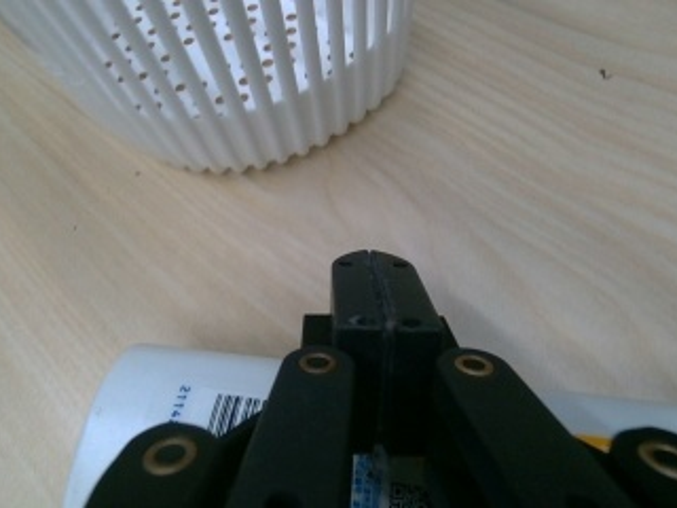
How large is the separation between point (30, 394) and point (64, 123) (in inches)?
4.13

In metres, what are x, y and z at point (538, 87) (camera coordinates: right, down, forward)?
(0.070, -0.059, 0.164)

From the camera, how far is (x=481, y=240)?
14.1 cm

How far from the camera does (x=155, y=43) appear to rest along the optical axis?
0.105 metres

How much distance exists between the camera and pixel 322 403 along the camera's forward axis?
0.062 meters

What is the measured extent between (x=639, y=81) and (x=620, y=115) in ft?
0.057

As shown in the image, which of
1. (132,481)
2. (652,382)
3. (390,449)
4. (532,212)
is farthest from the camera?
(532,212)

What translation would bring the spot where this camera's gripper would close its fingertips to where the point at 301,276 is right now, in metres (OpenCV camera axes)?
(-0.016, 0.000, 0.028)

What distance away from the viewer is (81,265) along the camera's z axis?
0.488ft

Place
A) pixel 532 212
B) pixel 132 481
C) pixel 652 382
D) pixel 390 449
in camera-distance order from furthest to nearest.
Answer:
pixel 532 212 → pixel 652 382 → pixel 390 449 → pixel 132 481

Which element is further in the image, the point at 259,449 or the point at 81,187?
the point at 81,187

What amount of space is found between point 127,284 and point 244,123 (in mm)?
63

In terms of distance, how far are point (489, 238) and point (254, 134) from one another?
0.077 meters

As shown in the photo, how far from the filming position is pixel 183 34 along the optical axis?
0.115m

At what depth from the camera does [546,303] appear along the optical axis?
0.131 metres

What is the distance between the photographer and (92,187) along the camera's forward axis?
0.162 m

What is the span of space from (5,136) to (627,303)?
22.6cm

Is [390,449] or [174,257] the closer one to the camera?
[390,449]

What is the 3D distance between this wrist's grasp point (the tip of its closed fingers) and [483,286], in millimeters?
43

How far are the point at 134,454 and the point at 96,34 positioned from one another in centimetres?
9.4

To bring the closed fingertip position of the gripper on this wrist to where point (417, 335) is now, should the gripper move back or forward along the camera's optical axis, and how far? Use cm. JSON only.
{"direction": "back", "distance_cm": 3.8}

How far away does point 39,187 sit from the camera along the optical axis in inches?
6.48

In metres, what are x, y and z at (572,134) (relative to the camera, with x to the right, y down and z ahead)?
(0.077, -0.040, 0.154)

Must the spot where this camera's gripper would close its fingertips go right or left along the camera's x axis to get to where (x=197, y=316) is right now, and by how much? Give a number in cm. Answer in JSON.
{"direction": "left", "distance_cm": 4.8}

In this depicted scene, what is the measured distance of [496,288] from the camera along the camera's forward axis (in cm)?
13.4

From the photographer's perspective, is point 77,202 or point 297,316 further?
point 77,202

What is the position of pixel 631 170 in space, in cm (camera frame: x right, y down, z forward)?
(9.2, -2.6, 14.7)
